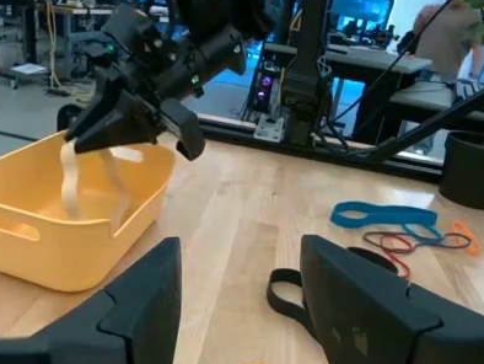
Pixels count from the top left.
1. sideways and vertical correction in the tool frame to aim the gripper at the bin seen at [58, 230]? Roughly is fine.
To center the bin seen at [58, 230] on the tool axis, the gripper moves 12 cm left and 8 cm down.
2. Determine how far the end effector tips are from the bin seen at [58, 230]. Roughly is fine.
The distance from the fingertips to the bin seen at [58, 230] is 21 cm.
